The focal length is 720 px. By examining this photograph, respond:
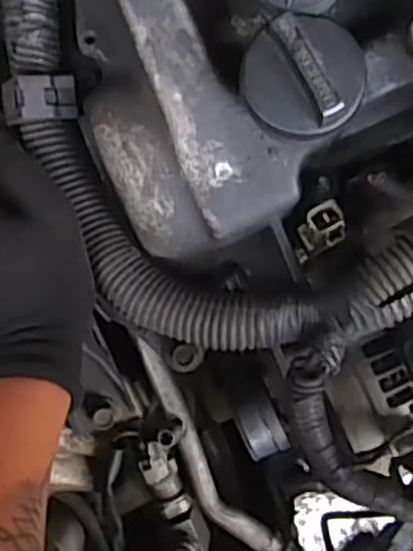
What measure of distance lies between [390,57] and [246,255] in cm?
12.3

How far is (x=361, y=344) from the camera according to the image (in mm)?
453

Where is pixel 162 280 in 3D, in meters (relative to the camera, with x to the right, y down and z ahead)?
(-0.021, 0.002, 0.359)

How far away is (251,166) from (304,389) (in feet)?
0.348

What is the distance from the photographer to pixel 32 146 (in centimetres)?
37.3

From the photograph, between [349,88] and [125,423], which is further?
[125,423]

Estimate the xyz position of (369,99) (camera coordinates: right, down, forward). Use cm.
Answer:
(7.7, -8.4, 33.4)

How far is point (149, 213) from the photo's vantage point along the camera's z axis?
347 mm

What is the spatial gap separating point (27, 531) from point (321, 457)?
0.141 m

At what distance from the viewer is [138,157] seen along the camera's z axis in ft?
1.116

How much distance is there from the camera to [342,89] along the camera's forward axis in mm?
300

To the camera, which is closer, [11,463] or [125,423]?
[11,463]

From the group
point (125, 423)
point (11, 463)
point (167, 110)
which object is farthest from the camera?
point (125, 423)

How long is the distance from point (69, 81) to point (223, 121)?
0.092 m

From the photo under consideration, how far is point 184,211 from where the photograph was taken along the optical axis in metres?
0.348

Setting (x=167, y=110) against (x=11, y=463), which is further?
(x=167, y=110)

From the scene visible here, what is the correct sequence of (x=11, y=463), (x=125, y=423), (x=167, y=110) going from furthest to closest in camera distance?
(x=125, y=423)
(x=167, y=110)
(x=11, y=463)

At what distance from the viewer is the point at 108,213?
37.4 cm

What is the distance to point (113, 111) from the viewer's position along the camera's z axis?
1.137ft

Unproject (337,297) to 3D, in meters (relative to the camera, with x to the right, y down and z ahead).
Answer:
(0.059, 0.009, 0.330)

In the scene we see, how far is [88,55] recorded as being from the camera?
0.376 meters

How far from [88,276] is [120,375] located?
0.444 feet

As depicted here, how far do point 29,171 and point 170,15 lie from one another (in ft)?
0.342
